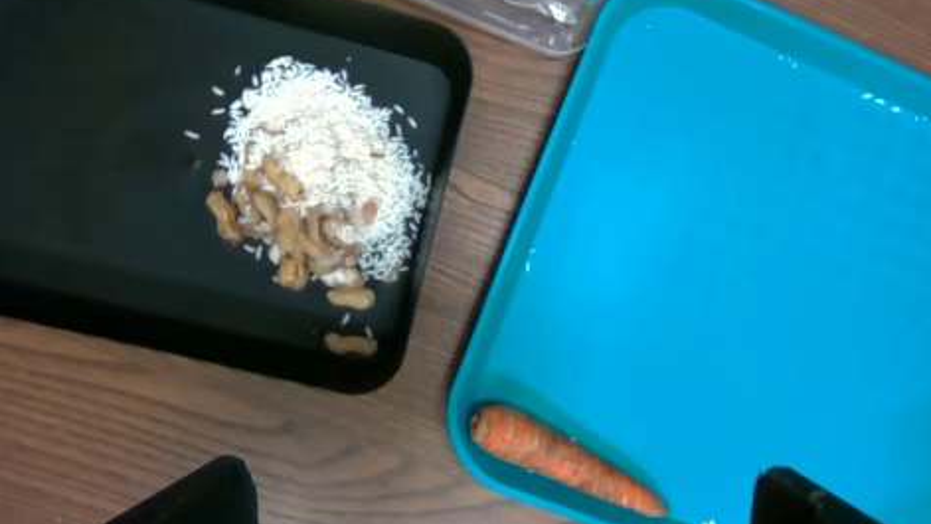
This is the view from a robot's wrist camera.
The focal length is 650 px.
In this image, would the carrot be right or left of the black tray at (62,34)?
right
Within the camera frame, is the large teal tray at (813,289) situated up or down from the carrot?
up
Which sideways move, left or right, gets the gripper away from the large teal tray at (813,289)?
left
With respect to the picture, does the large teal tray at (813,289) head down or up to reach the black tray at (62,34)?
up
